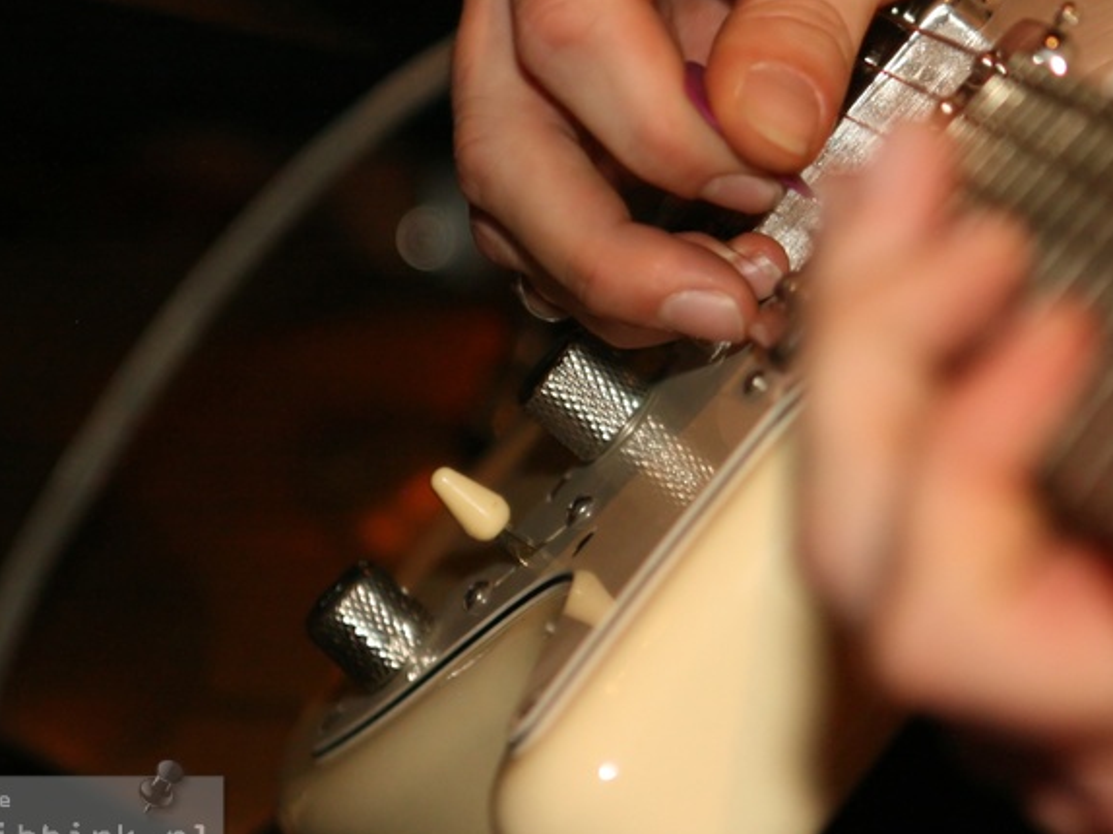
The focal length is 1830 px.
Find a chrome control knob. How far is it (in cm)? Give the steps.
Pixel: (369, 627)
Endpoints: (326, 588), (413, 668)
Size in the image = √((413 − 326)² + (668 − 588)²) = 118 px
True size ≈ 1.7 cm
Depth = focal length × true size ÷ size in the image = 1830 × 1.7 ÷ 118 = 26.4 cm
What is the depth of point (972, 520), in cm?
16.7
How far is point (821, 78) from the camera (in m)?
0.234
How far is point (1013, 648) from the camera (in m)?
0.167
